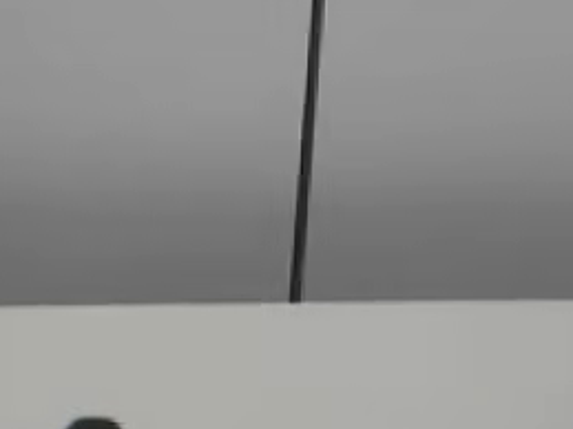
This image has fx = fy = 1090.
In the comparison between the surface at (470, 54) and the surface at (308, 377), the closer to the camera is the surface at (308, 377).
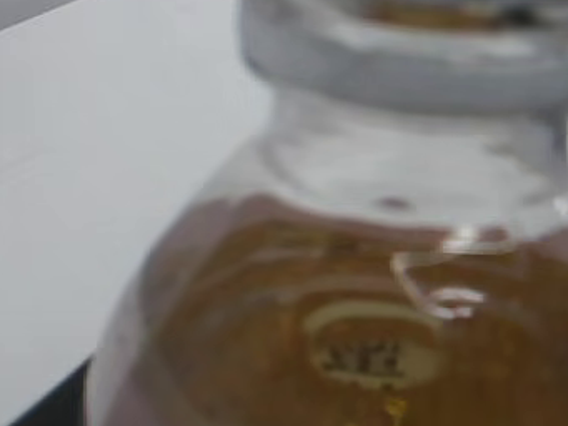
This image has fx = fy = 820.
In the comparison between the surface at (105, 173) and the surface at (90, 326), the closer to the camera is the surface at (90, 326).
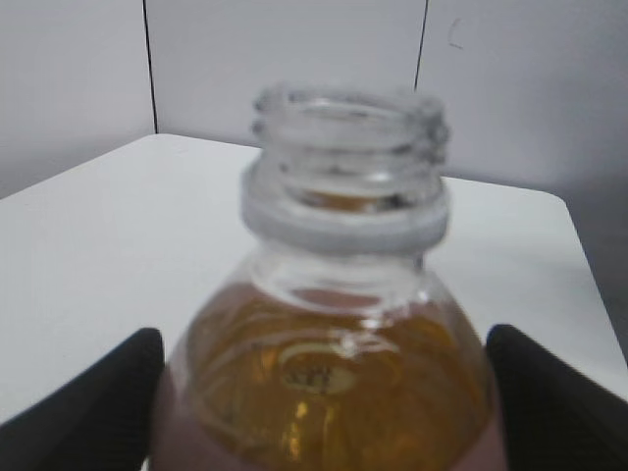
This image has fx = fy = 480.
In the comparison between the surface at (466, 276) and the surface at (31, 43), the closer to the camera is the surface at (466, 276).
